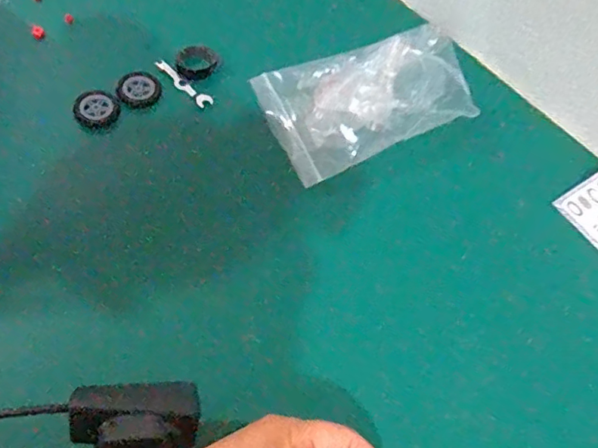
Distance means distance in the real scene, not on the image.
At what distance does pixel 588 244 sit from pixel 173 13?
47.6 cm

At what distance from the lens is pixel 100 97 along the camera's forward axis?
1.357 feet

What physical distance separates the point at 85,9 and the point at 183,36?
0.399 ft

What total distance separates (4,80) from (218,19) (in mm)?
273

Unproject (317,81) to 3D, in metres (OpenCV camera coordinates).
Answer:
(0.012, -0.120, 0.458)

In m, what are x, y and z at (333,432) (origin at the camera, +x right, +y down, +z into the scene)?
(0.016, 0.108, 0.269)

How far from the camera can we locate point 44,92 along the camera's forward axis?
1.644 ft

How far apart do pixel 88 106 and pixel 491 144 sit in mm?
338

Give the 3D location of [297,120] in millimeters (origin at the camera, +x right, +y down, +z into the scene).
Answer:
(-5, -85, 441)

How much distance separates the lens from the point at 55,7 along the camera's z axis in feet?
1.613

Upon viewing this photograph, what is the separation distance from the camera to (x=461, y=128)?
1.555 ft

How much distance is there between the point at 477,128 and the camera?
478 mm

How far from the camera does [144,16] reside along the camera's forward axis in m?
0.566

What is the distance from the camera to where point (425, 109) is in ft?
1.493

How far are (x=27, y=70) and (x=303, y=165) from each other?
0.300 metres

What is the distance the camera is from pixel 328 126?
0.422 meters

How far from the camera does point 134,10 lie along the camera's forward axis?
55.5 centimetres

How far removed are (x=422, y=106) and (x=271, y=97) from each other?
12.3 centimetres

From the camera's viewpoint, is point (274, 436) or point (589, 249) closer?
point (274, 436)
